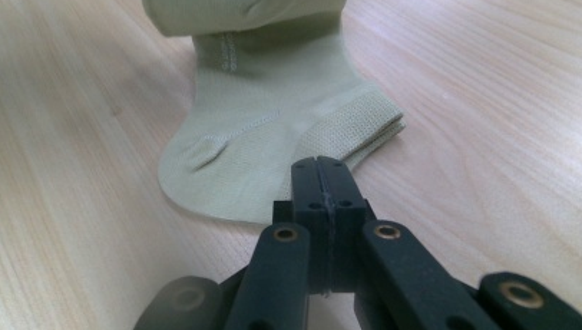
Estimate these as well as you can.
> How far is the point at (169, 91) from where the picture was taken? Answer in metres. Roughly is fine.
about 0.16 metres
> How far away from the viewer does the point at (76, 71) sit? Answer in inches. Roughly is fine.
about 7 inches
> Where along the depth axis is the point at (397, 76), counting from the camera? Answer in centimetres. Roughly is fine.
about 16 centimetres
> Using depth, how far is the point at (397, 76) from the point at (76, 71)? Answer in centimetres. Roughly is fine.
about 17 centimetres
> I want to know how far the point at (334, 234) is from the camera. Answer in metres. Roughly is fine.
about 0.07 metres
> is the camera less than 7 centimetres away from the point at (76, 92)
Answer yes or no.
no
